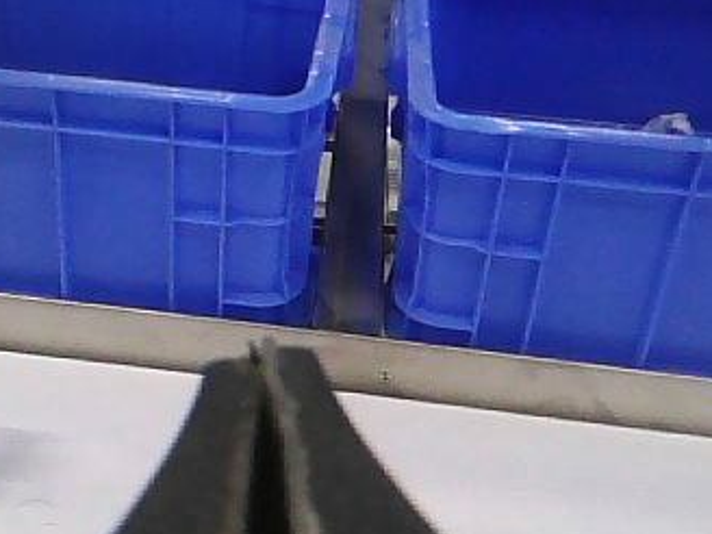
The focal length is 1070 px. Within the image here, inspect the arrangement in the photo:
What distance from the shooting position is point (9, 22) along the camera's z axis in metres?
0.836

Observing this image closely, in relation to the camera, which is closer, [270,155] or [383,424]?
[270,155]

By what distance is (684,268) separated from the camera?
1.935ft

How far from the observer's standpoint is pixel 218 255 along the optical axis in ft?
1.974

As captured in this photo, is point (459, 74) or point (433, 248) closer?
point (433, 248)

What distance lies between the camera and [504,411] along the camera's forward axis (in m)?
0.637

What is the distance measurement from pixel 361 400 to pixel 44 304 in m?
0.192

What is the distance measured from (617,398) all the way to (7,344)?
1.157 feet

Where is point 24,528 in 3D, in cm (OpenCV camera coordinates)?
(-15.6, 12.2, 50.8)

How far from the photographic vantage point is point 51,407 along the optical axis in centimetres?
58.8

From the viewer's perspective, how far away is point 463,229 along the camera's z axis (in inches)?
22.96

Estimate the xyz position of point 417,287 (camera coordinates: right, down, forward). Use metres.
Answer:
(0.034, 0.011, 0.614)

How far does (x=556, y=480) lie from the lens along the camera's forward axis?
1.923 feet

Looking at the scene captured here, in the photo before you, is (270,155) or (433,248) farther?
(433,248)

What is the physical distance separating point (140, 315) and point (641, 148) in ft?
0.947

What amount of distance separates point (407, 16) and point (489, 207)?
5.59 inches

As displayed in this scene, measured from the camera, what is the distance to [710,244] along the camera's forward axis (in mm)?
579

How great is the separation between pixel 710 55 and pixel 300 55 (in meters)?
0.311

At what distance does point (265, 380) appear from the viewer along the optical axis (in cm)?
10.6

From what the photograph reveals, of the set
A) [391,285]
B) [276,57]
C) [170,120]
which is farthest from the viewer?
[276,57]

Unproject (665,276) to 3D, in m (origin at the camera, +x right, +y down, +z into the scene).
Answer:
(0.161, 0.004, 0.591)

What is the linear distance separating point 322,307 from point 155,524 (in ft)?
1.815

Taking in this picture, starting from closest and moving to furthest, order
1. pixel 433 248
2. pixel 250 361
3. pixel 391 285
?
pixel 250 361 → pixel 433 248 → pixel 391 285
